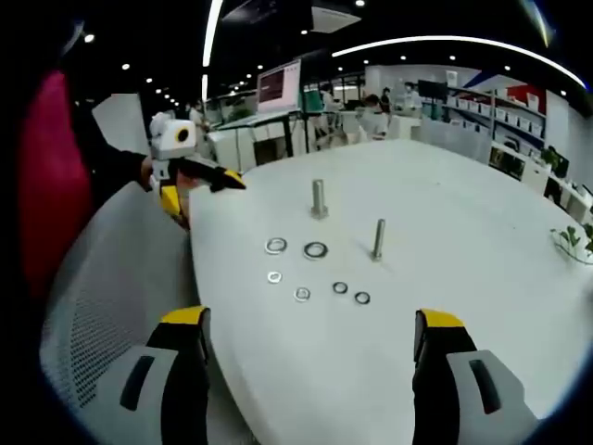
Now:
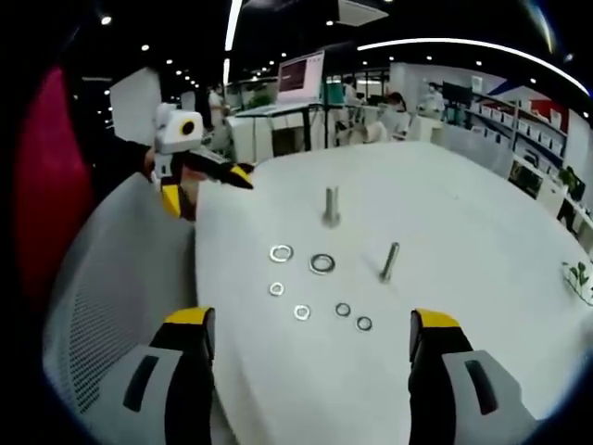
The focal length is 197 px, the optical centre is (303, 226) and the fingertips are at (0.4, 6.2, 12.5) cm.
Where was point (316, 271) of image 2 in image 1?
[311, 257]
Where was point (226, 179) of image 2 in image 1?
[220, 182]
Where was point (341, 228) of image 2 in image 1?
[329, 219]
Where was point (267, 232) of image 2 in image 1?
[260, 228]
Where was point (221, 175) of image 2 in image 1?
[215, 179]
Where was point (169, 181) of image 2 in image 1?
[167, 183]
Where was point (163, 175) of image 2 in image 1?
[162, 178]
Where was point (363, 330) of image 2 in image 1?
[362, 304]
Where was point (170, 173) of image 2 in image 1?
[167, 177]
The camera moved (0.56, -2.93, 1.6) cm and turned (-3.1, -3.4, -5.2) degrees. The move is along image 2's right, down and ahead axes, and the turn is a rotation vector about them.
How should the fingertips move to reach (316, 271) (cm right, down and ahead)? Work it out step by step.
In image 1: (311, 257)
Lens distortion: small
Corrected for the turn = (311, 257) rotated by (3.1, 3.4, 5.2) degrees = (320, 247)
Shift in y = 247 - 271 = -24 px
Pixels from centre = 247 - 226 = 21 px
Depth = (focal length * move down - pixels from centre * move ahead) / shift = (197 * (-2.93) - 21 * 1.6) / (-24) = (-577.21 - 33.6) / (-24) = -610.81 / (-24) = 25.5 cm
Right of the camera = (x - centre x) * depth / focal length = (316 - 303) * 25.5 / 197 = 1.7 cm
Down from the camera = (y - centre y) * depth / focal length = (271 - 226) * 25.5 / 197 = 5.8 cm
Offset = (right, down, depth) - fingertips = (1.7, 5.8, 25.5) - (0.4, 6.2, 12.5) = (1.3, -0.4, 13.0) cm
Between the fingers? no
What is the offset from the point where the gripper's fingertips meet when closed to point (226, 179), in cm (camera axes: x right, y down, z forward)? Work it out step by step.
In image 1: (220, 182)
Lens distortion: too large to triangulate
Depth by eye ≈ 29.5 cm
Right of the camera ≈ -12.4 cm
Down from the camera ≈ -7.6 cm
Offset = (right, down, depth) - fingertips = (-12.4, -7.6, 29.5) - (0.4, 6.2, 12.5) = (-12.8, -13.8, 17.0) cm
Between the fingers? no
